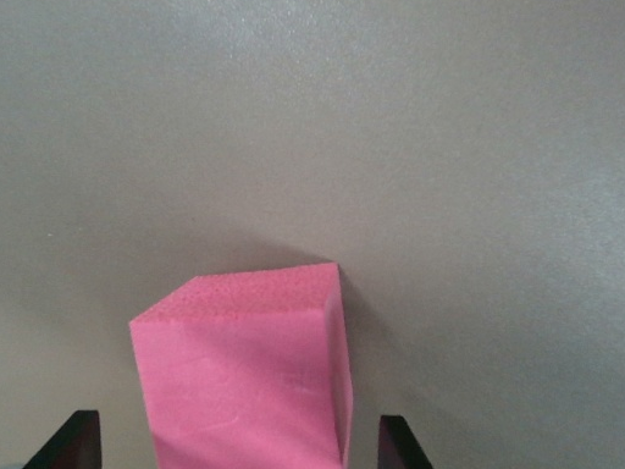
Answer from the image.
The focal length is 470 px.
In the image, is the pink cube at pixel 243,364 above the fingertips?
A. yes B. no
A.
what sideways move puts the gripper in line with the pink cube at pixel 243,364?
Right 0.1 inches
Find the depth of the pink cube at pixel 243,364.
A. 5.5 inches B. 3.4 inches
A.
